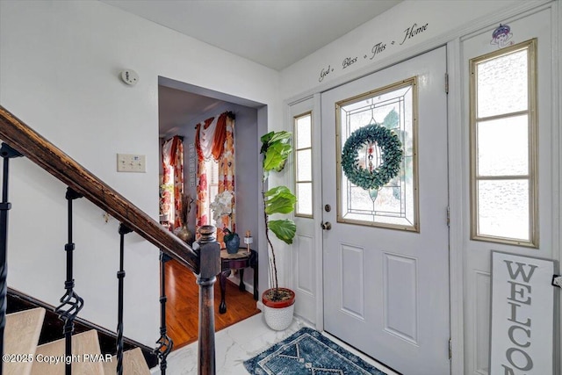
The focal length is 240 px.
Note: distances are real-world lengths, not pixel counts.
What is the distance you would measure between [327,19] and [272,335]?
2.56 metres

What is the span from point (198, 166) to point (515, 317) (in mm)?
4050

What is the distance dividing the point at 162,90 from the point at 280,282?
2.75 m

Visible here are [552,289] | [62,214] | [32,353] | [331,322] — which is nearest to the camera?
[32,353]

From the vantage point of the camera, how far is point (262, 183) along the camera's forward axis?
2.43 meters

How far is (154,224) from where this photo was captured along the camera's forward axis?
787 mm

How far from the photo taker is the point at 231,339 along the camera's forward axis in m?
2.02

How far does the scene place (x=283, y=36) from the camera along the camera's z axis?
1.95m

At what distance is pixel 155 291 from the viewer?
172cm

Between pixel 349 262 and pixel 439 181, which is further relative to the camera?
pixel 349 262

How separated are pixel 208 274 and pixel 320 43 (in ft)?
6.65

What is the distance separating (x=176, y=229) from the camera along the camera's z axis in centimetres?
463

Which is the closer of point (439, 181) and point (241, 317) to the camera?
point (439, 181)

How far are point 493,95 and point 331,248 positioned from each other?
144cm

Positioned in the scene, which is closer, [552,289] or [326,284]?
[552,289]

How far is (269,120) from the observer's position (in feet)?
7.97

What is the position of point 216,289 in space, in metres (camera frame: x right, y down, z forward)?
(-0.84, 1.32, 3.10)

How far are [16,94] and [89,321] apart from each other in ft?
4.49

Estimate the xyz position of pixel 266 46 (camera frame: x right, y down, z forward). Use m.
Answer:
(-0.13, -1.23, 2.10)

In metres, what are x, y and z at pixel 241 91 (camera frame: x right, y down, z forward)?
(-0.36, -0.89, 2.23)

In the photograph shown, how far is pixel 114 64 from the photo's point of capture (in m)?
1.60

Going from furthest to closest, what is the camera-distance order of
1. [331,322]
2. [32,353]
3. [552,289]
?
[331,322] → [552,289] → [32,353]

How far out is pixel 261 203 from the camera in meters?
2.52
